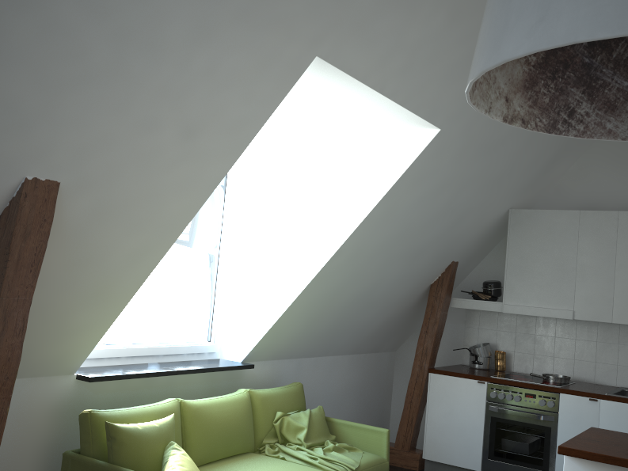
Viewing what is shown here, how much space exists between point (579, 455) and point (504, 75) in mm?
2257

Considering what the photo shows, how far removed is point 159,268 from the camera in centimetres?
2591

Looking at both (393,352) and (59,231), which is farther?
(393,352)

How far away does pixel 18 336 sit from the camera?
9.15 feet

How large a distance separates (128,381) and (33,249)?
1622 mm

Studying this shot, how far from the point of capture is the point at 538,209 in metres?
6.45

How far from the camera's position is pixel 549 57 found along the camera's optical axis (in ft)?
5.23

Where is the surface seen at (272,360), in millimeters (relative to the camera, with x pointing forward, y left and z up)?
(5356, 313, -953)

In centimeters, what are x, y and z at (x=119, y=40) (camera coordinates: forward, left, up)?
(250, 69, 69)

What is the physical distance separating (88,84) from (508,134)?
10.9 ft

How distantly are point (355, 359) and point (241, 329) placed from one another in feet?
5.56

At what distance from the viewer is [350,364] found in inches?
250

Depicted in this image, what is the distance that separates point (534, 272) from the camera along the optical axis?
595 cm

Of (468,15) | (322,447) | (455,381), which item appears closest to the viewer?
(468,15)

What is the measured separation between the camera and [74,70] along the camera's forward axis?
2474 millimetres

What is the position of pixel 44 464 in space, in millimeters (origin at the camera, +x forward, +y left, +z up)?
(3715, 1413, -1202)

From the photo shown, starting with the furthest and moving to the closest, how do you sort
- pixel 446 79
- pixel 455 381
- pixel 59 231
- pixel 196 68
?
1. pixel 455 381
2. pixel 446 79
3. pixel 59 231
4. pixel 196 68

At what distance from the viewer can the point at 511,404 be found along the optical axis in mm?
5660

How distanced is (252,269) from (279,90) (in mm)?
2097

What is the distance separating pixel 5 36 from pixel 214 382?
306 centimetres

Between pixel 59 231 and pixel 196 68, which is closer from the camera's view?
pixel 196 68

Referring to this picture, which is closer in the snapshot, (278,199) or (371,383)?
(278,199)

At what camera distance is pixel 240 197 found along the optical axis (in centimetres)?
520
